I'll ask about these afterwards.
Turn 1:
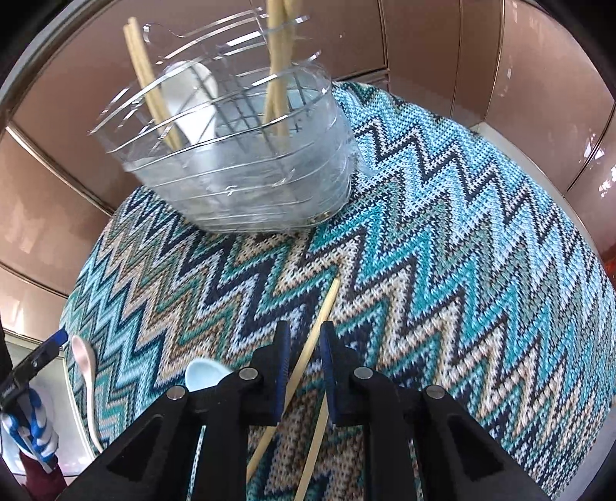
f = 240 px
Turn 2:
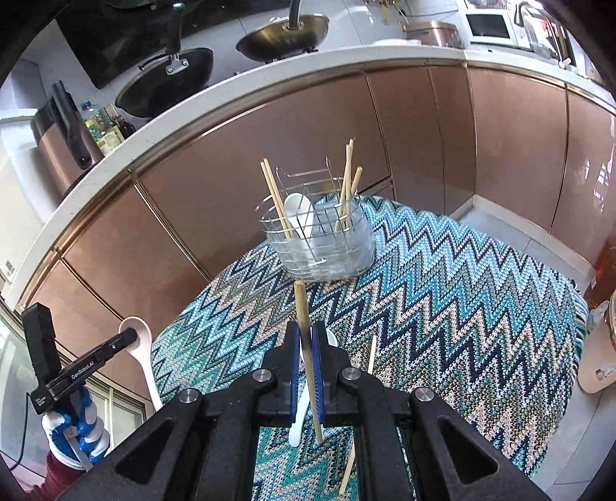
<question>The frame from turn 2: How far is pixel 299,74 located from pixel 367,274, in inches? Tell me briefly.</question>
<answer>approx 16.4 inches</answer>
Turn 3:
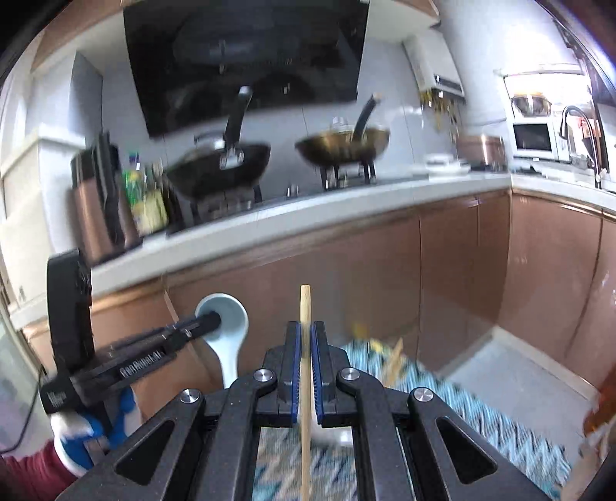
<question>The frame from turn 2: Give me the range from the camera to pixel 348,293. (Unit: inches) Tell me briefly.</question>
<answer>That's 13.3 inches.</answer>
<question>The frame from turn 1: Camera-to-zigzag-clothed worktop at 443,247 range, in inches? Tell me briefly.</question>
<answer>That's 5.5 inches.</answer>
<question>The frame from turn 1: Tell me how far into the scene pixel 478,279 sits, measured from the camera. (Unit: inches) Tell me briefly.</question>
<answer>Somewhere near 5.0 inches.</answer>
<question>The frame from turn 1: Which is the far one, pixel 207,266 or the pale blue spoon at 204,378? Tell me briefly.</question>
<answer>I think pixel 207,266.</answer>
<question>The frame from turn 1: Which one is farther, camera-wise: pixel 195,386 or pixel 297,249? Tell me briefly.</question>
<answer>It's pixel 297,249.</answer>
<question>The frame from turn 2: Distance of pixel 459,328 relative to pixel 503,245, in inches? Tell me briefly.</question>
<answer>Around 7.1 inches.</answer>
